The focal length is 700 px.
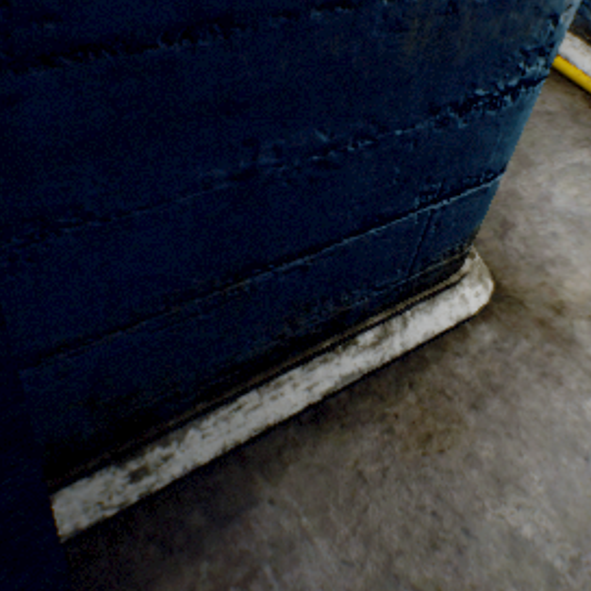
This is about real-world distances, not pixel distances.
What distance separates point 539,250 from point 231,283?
1.54 m

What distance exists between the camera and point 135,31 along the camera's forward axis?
3.15ft

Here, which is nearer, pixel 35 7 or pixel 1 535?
pixel 35 7

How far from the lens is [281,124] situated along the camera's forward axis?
126cm

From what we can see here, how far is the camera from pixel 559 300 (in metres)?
2.47

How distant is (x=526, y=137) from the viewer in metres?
3.09

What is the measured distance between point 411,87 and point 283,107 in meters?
0.32

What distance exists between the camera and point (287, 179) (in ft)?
4.56

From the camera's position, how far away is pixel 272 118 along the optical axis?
1234 millimetres

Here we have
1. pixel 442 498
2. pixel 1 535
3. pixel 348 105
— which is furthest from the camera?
pixel 442 498

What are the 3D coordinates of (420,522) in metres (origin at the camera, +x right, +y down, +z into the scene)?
(0.35, 0.59, 1.92)

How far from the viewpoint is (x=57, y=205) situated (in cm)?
112

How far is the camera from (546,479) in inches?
80.1

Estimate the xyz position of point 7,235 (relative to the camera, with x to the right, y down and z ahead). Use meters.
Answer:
(-0.43, -0.10, 1.12)

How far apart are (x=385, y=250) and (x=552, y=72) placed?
2.28 meters

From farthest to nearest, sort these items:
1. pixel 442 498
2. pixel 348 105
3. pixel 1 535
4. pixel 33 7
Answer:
pixel 442 498 > pixel 348 105 > pixel 1 535 > pixel 33 7

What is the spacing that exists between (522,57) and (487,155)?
0.31m

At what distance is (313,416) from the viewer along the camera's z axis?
6.84ft

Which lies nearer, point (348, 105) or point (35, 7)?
point (35, 7)

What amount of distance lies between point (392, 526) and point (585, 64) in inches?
109

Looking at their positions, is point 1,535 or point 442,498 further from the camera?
point 442,498

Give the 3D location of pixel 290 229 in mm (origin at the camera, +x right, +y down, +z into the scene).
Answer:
(-5, -152, 1525)

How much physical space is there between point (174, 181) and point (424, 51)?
0.55m
